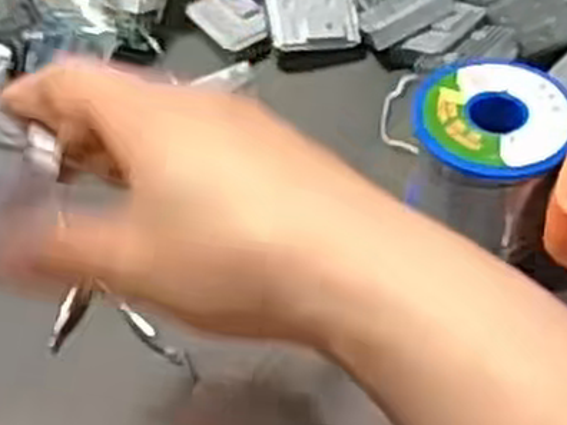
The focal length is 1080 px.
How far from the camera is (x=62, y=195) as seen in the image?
30.4 cm

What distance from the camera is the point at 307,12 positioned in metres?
0.53

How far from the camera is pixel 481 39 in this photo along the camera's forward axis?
52.0 centimetres

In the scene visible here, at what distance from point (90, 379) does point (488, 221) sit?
17.5 centimetres

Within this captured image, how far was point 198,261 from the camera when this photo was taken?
0.827ft

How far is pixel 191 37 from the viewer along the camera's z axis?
0.55 meters

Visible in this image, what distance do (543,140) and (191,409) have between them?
170 millimetres

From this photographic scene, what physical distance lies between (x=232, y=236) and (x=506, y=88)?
0.730ft

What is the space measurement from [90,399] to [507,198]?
0.19 metres

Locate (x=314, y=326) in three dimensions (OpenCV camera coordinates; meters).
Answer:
(0.007, 0.025, 0.238)

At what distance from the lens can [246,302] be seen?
0.24 meters

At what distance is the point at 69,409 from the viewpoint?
415mm

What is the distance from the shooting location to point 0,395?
0.42 metres

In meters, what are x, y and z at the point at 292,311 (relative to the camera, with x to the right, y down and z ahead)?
(0.002, 0.022, 0.240)

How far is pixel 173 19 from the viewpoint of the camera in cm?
55.7

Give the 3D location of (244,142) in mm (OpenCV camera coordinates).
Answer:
(-10, -17, 264)
